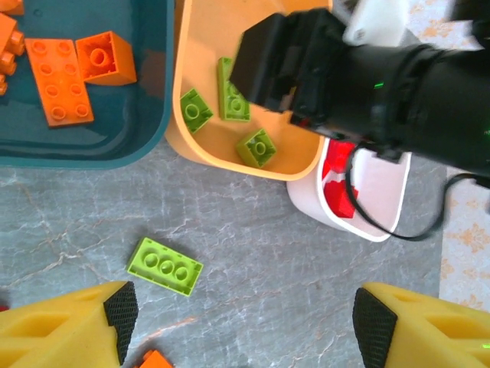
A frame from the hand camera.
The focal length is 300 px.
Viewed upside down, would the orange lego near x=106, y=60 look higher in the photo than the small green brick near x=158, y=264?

no

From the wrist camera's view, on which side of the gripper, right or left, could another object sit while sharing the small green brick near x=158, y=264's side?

left

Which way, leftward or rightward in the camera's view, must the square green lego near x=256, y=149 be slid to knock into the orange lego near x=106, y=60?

leftward

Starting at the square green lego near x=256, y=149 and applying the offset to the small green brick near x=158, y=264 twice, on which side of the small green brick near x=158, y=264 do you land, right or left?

left

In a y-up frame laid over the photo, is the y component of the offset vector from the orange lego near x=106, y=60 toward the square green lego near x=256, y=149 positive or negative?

negative

